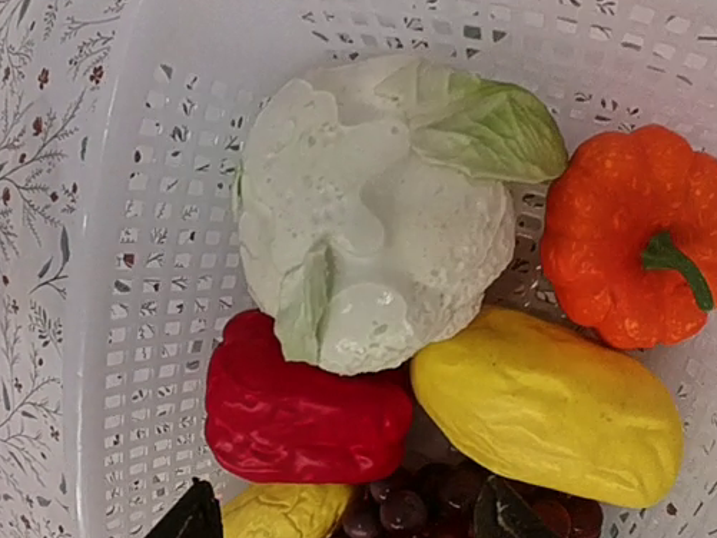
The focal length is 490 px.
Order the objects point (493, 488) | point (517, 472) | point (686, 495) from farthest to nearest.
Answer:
point (686, 495) > point (517, 472) > point (493, 488)

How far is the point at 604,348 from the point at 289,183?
0.127 m

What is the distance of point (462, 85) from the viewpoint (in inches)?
5.62

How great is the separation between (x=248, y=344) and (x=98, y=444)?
0.086 meters

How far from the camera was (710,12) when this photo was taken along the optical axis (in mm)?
95

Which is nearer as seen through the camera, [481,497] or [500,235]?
[481,497]

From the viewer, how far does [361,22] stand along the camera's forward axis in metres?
0.174

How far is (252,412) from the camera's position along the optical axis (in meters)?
0.178

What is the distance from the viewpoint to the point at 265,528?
20.5 cm

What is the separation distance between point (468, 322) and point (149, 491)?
7.09 inches

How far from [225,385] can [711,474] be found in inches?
9.14

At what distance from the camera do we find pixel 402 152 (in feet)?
0.465

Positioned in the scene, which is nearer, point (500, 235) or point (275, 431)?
point (500, 235)

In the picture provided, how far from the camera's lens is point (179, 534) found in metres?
0.071

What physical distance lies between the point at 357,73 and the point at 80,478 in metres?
0.205

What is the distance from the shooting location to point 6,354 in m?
0.363

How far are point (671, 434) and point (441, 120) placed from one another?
13.4cm

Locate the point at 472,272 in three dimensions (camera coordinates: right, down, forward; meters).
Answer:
(0.033, 0.001, 0.139)

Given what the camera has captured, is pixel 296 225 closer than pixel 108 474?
Yes

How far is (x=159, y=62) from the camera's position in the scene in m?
0.161

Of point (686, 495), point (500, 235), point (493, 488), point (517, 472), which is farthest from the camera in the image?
point (686, 495)

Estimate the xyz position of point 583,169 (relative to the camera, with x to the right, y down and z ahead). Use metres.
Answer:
(0.073, -0.032, 0.145)

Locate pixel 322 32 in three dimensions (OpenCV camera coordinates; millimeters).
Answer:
(-14, -97, 184)
